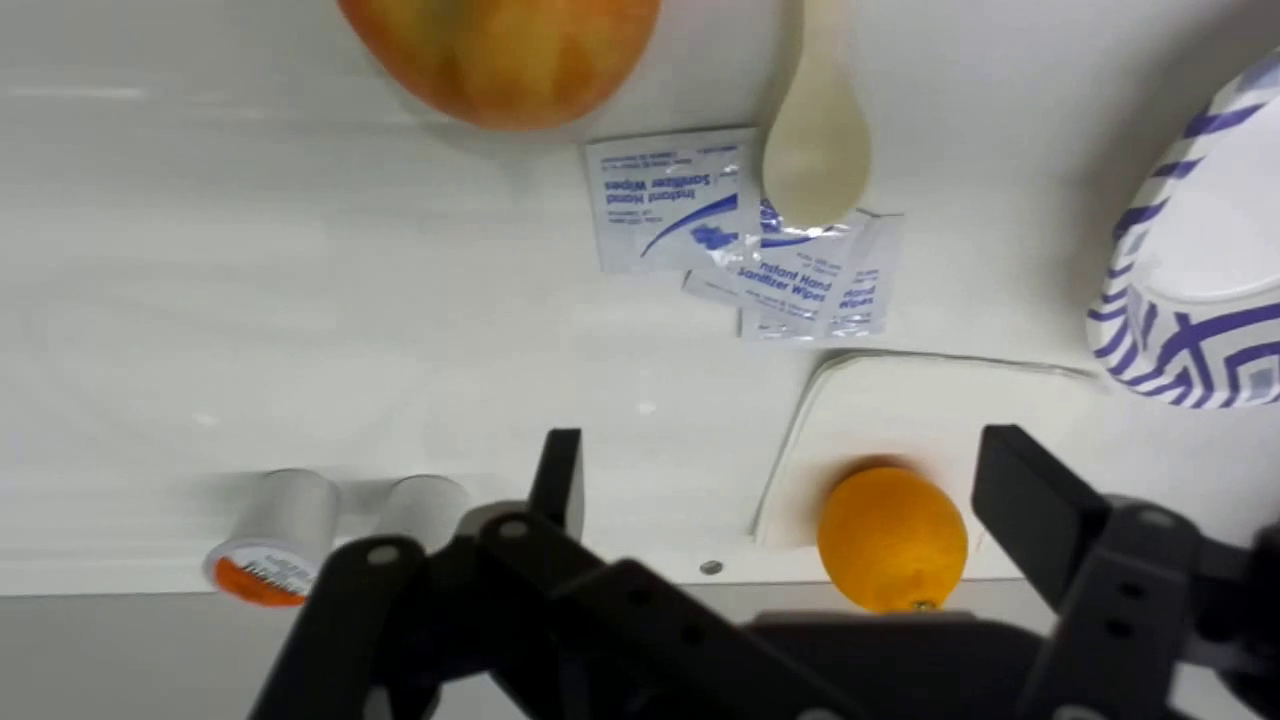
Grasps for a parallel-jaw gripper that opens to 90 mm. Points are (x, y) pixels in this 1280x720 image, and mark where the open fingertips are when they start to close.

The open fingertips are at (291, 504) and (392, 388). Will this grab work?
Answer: No

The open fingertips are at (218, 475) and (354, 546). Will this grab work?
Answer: Yes

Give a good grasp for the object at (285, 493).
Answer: [[206, 495], [357, 539]]

